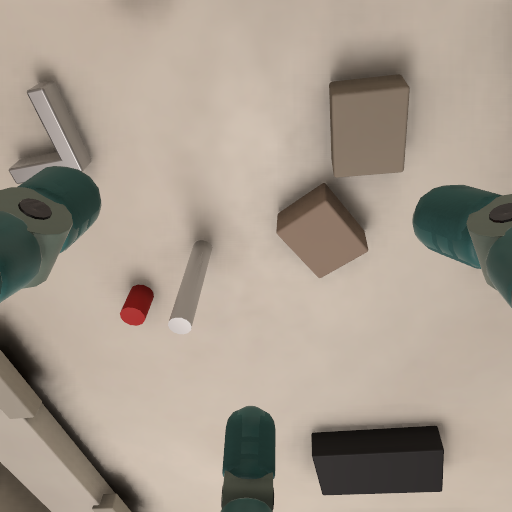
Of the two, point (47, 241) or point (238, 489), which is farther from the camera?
point (238, 489)

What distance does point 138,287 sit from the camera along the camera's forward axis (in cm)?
39.9

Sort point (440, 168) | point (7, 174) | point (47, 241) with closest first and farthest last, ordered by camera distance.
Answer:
point (47, 241) < point (440, 168) < point (7, 174)

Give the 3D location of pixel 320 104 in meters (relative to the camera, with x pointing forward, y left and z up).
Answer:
(0.295, -0.043, 0.100)

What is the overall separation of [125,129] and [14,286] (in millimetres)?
251

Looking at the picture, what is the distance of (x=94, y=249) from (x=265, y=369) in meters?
0.21

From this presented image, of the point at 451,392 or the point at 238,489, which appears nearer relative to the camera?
the point at 238,489

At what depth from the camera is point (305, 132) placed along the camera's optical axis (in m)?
0.31

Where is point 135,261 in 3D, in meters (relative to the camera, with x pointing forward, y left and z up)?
(0.386, 0.104, -0.005)

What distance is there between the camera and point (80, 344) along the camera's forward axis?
45.7 cm

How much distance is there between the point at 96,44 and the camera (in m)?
0.28

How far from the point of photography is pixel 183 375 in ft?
1.56

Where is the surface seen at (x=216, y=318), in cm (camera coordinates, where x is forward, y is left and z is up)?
(42.0, 3.7, -5.9)

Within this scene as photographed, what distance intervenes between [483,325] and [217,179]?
27.0cm

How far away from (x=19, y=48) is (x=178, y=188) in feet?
0.44

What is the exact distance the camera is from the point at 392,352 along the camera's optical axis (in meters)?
0.43

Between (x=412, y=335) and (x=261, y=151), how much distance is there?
0.743ft

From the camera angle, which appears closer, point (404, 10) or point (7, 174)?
point (404, 10)

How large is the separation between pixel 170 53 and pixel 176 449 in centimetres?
46.9

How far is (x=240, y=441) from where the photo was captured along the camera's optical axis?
0.500ft

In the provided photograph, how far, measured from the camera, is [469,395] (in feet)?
1.51

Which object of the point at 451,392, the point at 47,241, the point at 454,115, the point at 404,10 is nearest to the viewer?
the point at 47,241

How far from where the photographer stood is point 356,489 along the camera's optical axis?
1.744 feet
